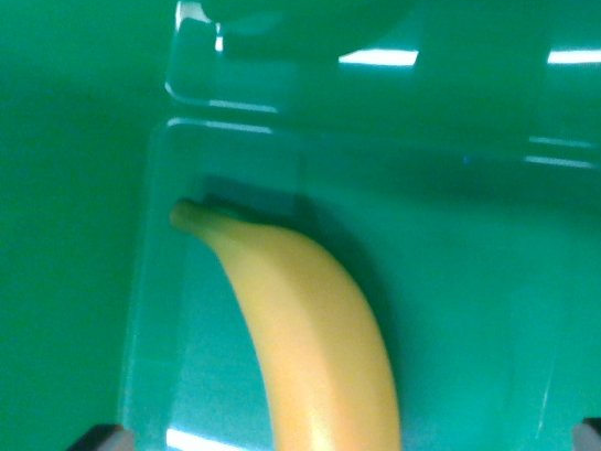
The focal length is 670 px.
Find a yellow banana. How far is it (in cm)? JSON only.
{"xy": [314, 346], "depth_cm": 19.1}
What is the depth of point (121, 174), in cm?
21.2
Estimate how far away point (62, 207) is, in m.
0.186
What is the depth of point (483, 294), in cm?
22.2
